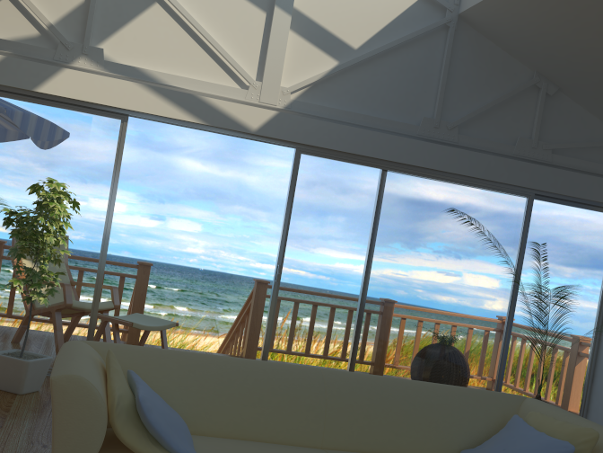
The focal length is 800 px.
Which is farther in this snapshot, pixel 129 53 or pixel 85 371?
pixel 129 53

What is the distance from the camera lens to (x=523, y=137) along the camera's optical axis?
21.8ft

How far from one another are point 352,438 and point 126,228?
9155mm

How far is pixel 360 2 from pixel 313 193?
153 centimetres

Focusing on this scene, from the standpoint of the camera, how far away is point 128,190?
12.3 metres

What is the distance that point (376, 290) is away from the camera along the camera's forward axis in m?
6.33

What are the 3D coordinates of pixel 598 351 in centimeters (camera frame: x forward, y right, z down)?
(684, 256, 108)

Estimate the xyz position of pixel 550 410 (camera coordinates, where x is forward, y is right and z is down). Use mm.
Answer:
(3821, 1202, 886)

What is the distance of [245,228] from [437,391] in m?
8.95

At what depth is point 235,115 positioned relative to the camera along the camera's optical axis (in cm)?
597

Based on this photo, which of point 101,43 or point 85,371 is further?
point 101,43

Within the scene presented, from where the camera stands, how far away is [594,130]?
680cm

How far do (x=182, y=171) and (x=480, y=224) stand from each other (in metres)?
6.88

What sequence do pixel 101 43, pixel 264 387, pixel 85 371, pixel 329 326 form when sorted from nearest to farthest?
pixel 85 371
pixel 264 387
pixel 101 43
pixel 329 326

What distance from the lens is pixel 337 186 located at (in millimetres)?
6240

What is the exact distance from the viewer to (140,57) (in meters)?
5.89

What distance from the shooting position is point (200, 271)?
12581 millimetres

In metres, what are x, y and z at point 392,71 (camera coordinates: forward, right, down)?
(6.36, 0.72, -1.22)

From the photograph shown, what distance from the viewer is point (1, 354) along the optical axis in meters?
5.04

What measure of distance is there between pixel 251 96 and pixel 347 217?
1.19m

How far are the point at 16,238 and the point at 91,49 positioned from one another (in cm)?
153

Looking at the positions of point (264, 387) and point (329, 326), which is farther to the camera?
point (329, 326)

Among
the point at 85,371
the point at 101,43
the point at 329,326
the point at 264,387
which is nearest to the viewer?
the point at 85,371
